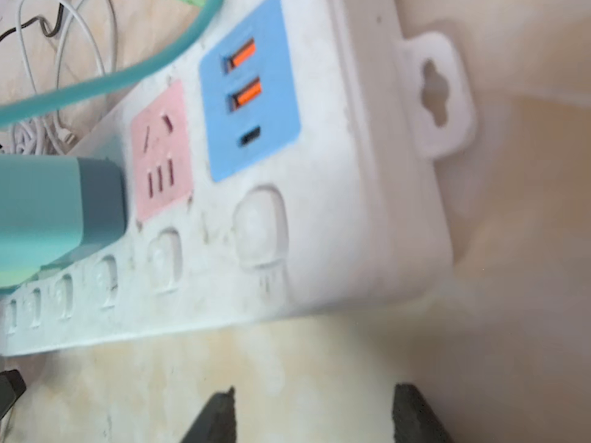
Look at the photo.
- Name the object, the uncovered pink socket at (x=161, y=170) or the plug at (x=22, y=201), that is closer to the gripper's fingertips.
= uncovered pink socket
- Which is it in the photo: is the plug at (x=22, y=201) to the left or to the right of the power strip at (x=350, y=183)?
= left
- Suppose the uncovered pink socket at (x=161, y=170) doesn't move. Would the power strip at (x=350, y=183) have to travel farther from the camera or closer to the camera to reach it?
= farther
